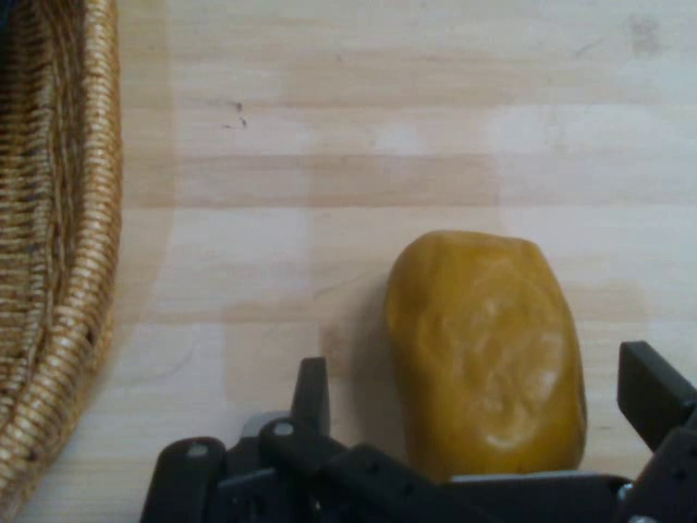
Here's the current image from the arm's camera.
Operator: Need depth of the potato from the camera. A rough figure will do.
Robot: approx. 19 cm
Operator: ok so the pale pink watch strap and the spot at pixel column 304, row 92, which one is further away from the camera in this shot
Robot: I can't see the pale pink watch strap here.
